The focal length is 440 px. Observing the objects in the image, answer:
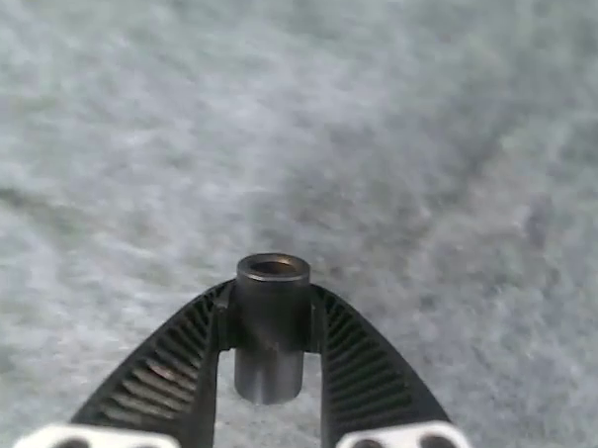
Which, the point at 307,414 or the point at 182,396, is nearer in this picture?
the point at 182,396

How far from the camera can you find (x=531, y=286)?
5.29 inches

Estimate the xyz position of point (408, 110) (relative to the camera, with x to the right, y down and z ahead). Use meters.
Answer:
(0.029, -0.030, 0.119)

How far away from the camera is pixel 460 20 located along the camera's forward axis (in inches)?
4.45

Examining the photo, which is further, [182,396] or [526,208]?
[526,208]

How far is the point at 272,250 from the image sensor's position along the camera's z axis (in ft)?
0.428

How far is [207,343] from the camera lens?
99 mm

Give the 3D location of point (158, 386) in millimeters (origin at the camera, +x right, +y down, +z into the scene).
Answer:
(-27, 31, 87)

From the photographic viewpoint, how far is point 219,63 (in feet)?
0.380

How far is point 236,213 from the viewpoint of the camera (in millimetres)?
127

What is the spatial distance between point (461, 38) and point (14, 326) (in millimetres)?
151

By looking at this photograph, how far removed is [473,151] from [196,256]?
0.275ft

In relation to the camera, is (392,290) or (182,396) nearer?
(182,396)

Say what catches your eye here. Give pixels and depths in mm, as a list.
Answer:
- dark sleeve (270, 355): 111 mm

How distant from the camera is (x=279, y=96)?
4.66 inches

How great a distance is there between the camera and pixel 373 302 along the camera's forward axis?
5.32 inches

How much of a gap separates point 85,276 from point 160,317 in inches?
0.97

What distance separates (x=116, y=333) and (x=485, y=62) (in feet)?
0.428
